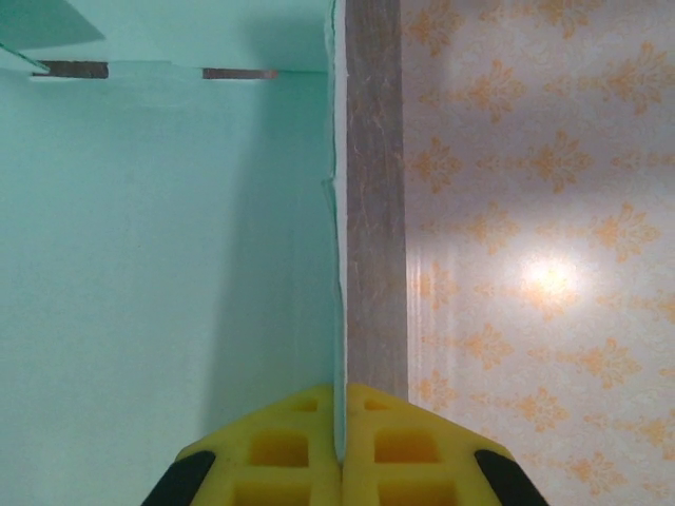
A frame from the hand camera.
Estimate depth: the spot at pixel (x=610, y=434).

457 millimetres

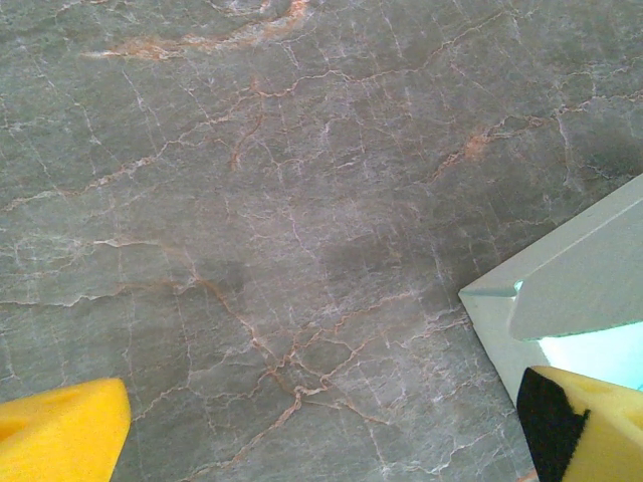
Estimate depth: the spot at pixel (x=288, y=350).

171 millimetres

